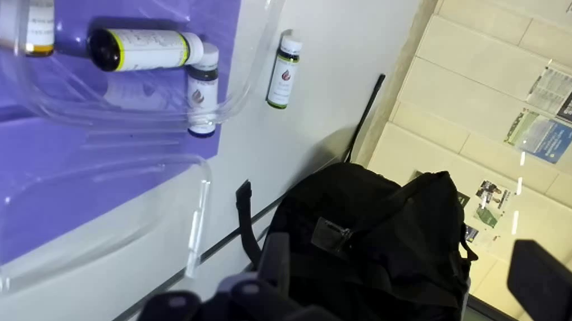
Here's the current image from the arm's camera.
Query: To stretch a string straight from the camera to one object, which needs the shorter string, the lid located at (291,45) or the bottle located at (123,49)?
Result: the bottle
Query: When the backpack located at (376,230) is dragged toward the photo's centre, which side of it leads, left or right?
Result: left
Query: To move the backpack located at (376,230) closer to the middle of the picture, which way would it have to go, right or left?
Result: left
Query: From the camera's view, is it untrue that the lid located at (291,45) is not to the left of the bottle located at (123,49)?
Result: no
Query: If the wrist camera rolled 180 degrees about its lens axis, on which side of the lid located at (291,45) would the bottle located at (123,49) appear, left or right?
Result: right
